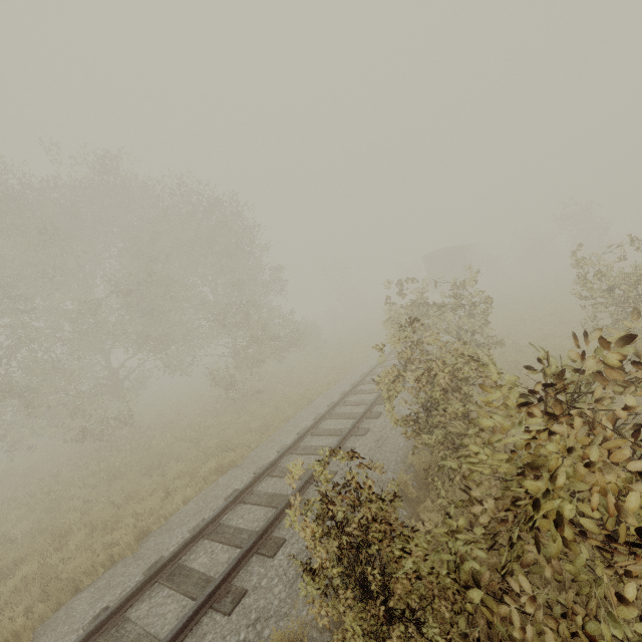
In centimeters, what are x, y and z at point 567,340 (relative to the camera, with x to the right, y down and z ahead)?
(970, 77, 1264)

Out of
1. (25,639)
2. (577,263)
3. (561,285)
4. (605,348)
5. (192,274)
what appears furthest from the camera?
(561,285)

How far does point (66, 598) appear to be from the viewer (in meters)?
6.68

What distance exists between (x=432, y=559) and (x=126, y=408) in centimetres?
1544

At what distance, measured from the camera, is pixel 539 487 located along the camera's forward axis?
8.50ft

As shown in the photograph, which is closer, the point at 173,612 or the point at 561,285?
the point at 173,612

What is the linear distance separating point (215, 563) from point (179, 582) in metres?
0.63

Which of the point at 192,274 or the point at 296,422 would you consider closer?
the point at 296,422

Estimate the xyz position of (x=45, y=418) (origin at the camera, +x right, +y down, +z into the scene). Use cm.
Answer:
(-1461, 519, 1703)

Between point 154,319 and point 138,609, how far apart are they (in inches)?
532

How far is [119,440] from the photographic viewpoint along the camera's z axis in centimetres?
1577

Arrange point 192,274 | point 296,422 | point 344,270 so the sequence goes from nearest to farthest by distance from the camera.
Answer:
point 296,422 → point 192,274 → point 344,270

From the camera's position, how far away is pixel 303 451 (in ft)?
30.0

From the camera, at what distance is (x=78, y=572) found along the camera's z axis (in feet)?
22.2

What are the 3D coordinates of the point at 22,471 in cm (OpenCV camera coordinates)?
(-1425, 721, 1533)

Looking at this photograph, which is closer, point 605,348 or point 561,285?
point 605,348

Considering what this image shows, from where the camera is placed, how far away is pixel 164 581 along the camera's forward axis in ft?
19.0

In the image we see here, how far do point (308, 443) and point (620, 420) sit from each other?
7.56 m

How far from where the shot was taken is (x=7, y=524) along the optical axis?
10.2m

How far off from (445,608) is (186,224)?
17.9 metres

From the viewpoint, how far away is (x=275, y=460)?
881 cm

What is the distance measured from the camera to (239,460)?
1004 centimetres

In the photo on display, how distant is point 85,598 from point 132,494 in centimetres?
449
